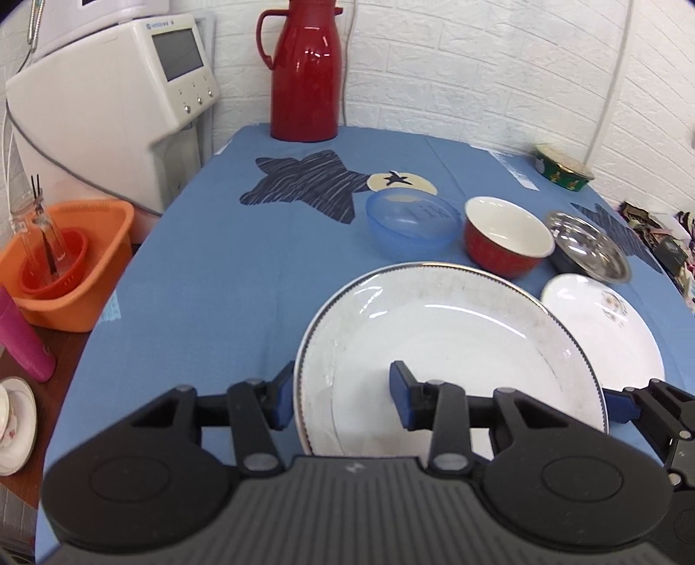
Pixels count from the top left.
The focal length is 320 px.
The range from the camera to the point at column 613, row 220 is 54.3 centimetres.
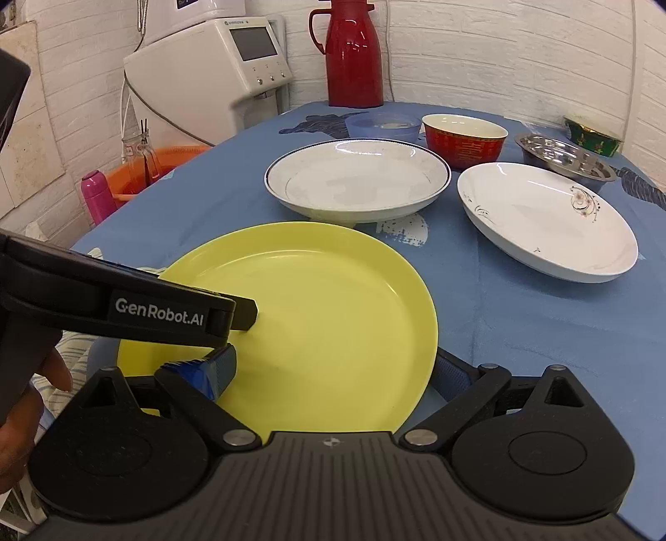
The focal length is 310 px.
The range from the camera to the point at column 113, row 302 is 7.0 centimetres.
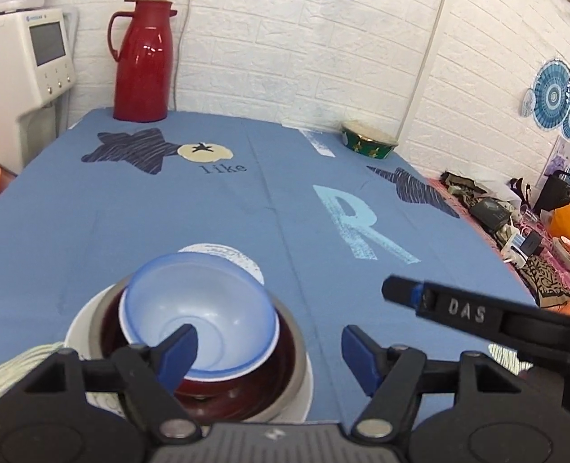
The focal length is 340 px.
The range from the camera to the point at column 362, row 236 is 49.7 centimetres.
